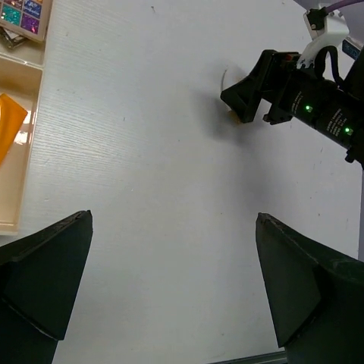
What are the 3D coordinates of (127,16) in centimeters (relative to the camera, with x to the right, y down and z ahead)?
(-7.7, -23.4, 42.2)

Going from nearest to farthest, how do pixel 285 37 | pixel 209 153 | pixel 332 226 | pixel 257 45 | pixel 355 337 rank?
1. pixel 355 337
2. pixel 209 153
3. pixel 257 45
4. pixel 285 37
5. pixel 332 226

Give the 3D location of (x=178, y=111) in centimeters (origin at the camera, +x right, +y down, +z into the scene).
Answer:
(-0.5, -10.8, 46.0)

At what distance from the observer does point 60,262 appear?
113 mm

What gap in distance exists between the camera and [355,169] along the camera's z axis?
70.3cm

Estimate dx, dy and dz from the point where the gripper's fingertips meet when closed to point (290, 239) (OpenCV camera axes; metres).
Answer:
(0.043, 0.002, -0.045)

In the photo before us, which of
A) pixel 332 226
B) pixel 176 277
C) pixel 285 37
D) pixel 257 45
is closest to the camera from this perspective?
pixel 176 277

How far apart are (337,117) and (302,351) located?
0.327 m

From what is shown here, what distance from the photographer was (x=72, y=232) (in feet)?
0.410

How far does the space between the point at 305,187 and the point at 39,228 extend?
495mm

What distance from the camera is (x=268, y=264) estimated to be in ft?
0.416

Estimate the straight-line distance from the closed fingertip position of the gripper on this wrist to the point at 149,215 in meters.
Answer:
0.284

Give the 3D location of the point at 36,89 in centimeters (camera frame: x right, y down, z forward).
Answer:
(-16.4, -10.3, 33.3)

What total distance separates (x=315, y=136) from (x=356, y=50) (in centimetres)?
29.7

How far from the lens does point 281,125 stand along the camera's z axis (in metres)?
0.576

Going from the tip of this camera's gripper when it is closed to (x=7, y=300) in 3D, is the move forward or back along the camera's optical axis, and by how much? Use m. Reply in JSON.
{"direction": "back", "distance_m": 0.070}

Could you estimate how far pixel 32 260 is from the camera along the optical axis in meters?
0.092

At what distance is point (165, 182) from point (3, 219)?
0.213 m

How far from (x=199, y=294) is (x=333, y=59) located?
381mm

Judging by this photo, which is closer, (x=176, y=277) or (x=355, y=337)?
(x=355, y=337)

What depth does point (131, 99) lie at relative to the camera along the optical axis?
421 millimetres

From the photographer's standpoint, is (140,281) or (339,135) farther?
(140,281)

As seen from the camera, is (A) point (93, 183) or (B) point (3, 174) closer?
(B) point (3, 174)

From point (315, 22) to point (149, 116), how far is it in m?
0.242

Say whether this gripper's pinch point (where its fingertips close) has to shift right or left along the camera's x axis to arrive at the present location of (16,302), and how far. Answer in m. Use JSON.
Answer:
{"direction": "left", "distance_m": 0.042}

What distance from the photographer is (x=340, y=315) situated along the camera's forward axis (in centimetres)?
6.9

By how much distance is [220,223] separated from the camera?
49.3cm
